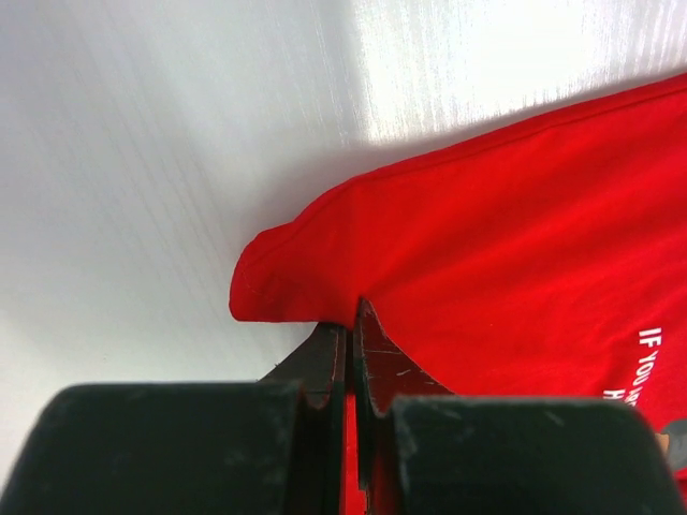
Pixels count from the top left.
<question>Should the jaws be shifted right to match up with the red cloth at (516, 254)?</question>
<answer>yep</answer>
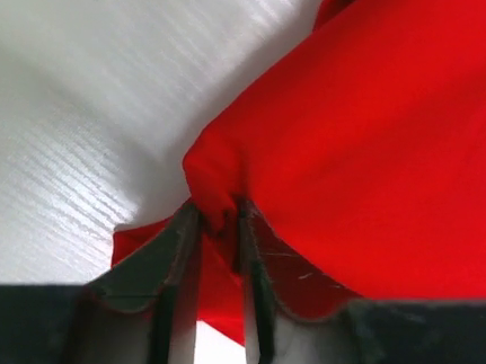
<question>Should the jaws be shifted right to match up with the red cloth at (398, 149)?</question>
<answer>yep</answer>
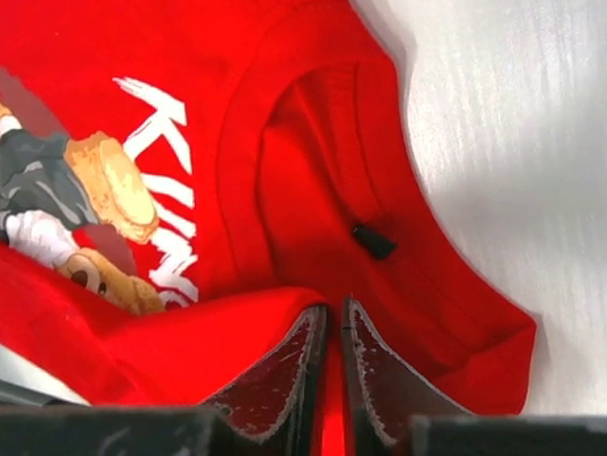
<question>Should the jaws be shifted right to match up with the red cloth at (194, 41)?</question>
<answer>nope</answer>
